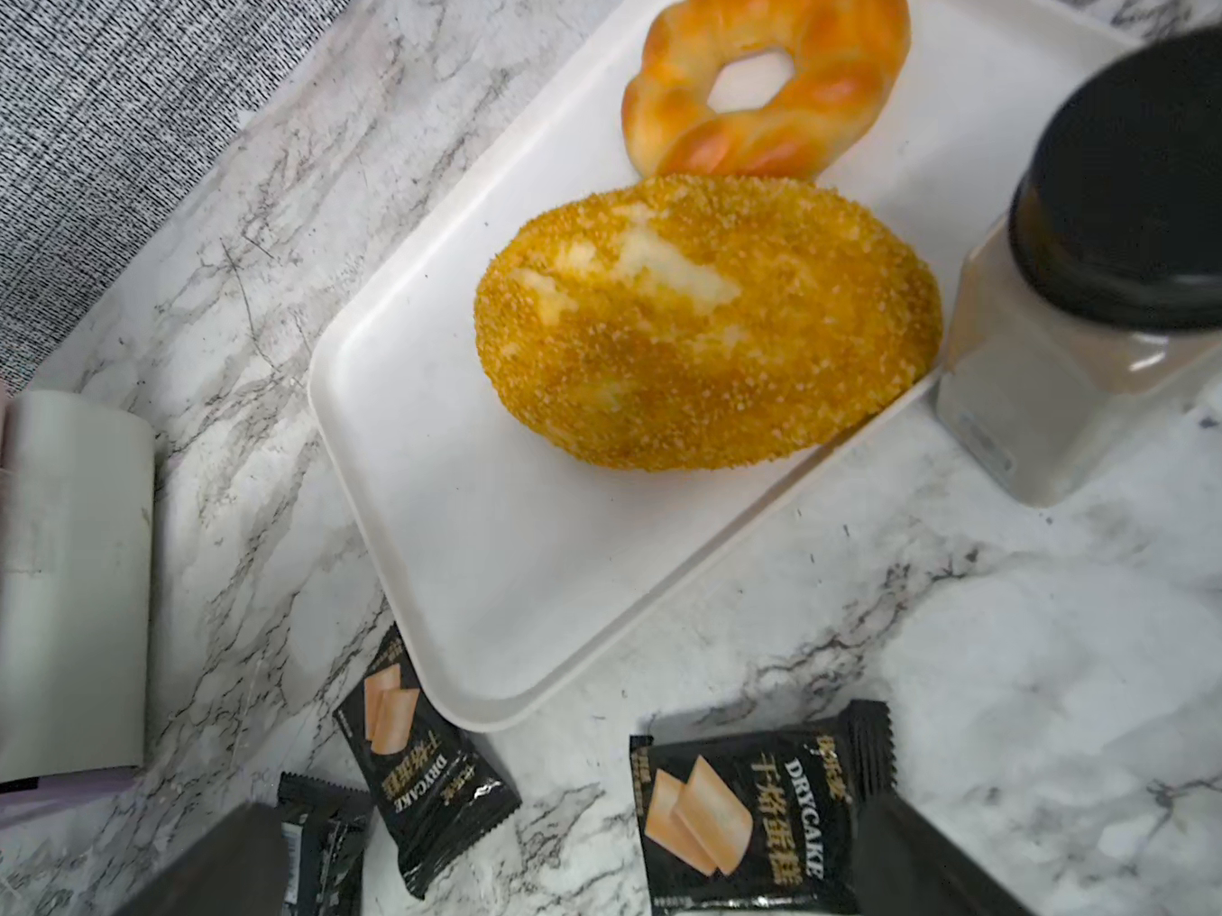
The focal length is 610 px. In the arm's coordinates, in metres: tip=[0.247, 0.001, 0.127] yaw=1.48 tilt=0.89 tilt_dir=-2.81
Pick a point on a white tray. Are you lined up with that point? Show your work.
White tray: pixel (477, 535)
Where the gripper would land if it went straight down: (725, 784)
Error right in the image: about -0.103 m
Error up in the image: about 0.086 m
Image right, in the arm's axes = (cos(yaw), sin(yaw)) = (cos(1.48), sin(1.48)) = (0.091, 0.996)
Image up, in the arm's axes = (-sin(yaw), cos(yaw)) = (-0.996, 0.091)
Move = error right * image right + error up * image up = -0.103 * (0.091, 0.996) + 0.086 * (-0.996, 0.091) = (-0.095, -0.095) m
Goal = tip + move = (0.247, 0.001) + (-0.095, -0.095) = (0.152, -0.094) m
Length of the move = sqrt((-0.095)^2 + (-0.095)^2) = 0.134 m
Lined up (within 0.02 m)? 0.134 >= 0.02, so no
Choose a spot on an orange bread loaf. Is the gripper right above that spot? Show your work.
Orange bread loaf: pixel (701, 319)
Where the gripper would land if it went straight down: (725, 784)
Error right in the image: about 0.012 m, after correcting for the viewing angle (in raw pixels, the point is left of the landing spot)
Error up in the image: about 0.122 m
Image right, in the arm's axes = (cos(yaw), sin(yaw)) = (cos(1.48), sin(1.48)) = (0.091, 0.996)
Image up, in the arm's axes = (-sin(yaw), cos(yaw)) = (-0.996, 0.091)
Move = error right * image right + error up * image up = 0.012 * (0.091, 0.996) + 0.122 * (-0.996, 0.091) = (-0.120, 0.023) m
Goal = tip + move = (0.247, 0.001) + (-0.120, 0.023) = (0.127, 0.024) m
Length of the move = sqrt((-0.120)^2 + 0.023^2) = 0.122 m
Lined up (within 0.02 m)? 0.122 >= 0.02, so no
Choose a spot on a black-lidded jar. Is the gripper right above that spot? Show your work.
Black-lidded jar: pixel (1132, 255)
Where the gripper would land if it went straight down: (725, 784)
Error right in the image: about 0.089 m
Error up in the image: about 0.079 m
Image right, in the arm's axes = (cos(yaw), sin(yaw)) = (cos(1.48), sin(1.48)) = (0.091, 0.996)
Image up, in the arm's axes = (-sin(yaw), cos(yaw)) = (-0.996, 0.091)
Move = error right * image right + error up * image up = 0.089 * (0.091, 0.996) + 0.079 * (-0.996, 0.091) = (-0.071, 0.096) m
Goal = tip + move = (0.247, 0.001) + (-0.071, 0.096) = (0.176, 0.097) m
Length of the move = sqrt((-0.071)^2 + 0.096^2) = 0.119 m
Lined up (within 0.02 m)? 0.119 >= 0.02, so no
